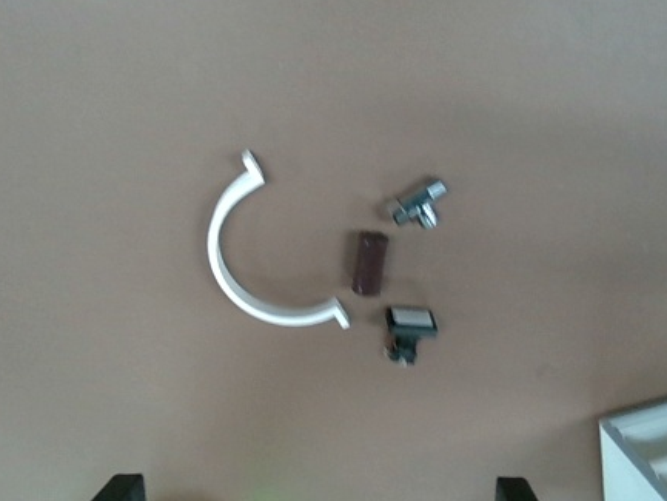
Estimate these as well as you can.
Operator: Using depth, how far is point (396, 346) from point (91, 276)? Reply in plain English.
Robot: Around 31.9 cm.
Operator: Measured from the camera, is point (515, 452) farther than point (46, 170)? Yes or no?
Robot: yes
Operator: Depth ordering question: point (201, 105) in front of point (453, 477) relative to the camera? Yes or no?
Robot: yes
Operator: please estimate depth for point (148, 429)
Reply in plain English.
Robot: 66.9 cm, roughly.
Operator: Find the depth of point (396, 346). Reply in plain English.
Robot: 63.9 cm, roughly.
